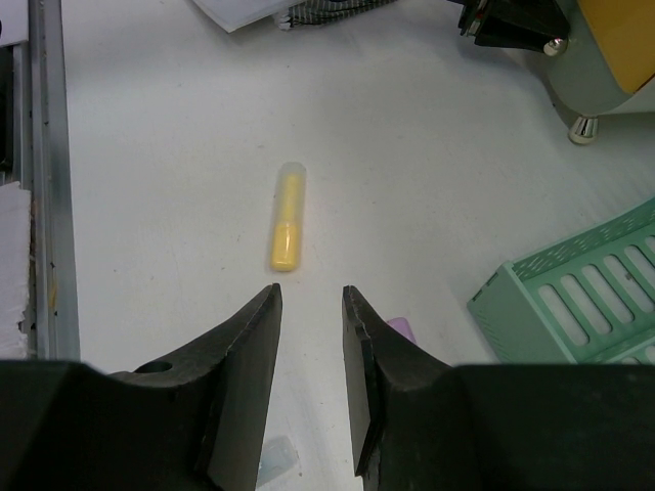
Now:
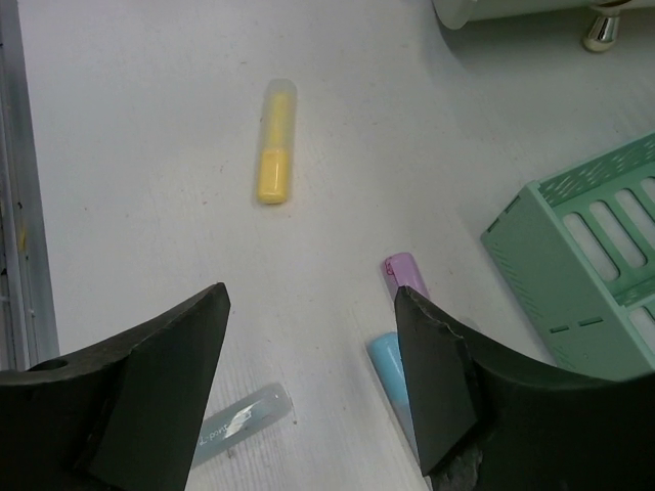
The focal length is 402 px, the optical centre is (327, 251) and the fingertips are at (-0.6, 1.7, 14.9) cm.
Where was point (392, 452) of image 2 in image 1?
out of view
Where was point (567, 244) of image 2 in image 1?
[536, 313]
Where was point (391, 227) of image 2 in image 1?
[388, 294]
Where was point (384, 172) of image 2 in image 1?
[382, 245]
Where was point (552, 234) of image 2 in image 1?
[523, 304]
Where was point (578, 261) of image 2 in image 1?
[547, 330]
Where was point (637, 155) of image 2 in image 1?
[596, 238]
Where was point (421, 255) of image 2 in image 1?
[414, 320]
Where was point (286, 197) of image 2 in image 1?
[295, 266]
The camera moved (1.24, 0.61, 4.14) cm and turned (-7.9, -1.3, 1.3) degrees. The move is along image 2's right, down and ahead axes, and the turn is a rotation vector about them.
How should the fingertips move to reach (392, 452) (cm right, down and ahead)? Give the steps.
In image 1: out of view, so can't triangulate
Depth by eye ≈ 26.6 cm
Right of the camera = (x - centre x) · depth / focal length = (392 - 327) · 26.6 / 402 = 4.3 cm
Down from the camera = (y - centre y) · depth / focal length = (452 - 251) · 26.6 / 402 = 13.3 cm
Offset = (right, down, depth) - fingertips = (4.3, 13.3, 26.6) - (-0.6, 1.7, 14.9) = (4.9, 11.6, 11.7) cm
Between the fingers? no
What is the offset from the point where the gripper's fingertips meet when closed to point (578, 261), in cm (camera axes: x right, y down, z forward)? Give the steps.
In image 1: (547, 330)
Lens distortion: small
Without the rotation = (547, 330) rotated by (7.9, 1.3, -1.3) degrees = (556, 269)
Parallax in x = 556 - 578 = -22 px
Pixels from centre = 556 - 327 = 229 px
Depth = (focal length · move right - pixels from centre · move ahead) / parallax = (402 · 1.24 - 229 · 4.14) / (-22) = (498.48 - 948.06) / (-22) = -449.58 / (-22) = 20.4 cm
Right of the camera ≈ 12.9 cm
Down from the camera ≈ 0.5 cm
Offset = (right, down, depth) - fingertips = (12.9, 0.5, 20.4) - (-0.6, 1.7, 14.9) = (13.5, -1.2, 5.5) cm
Between the fingers? no
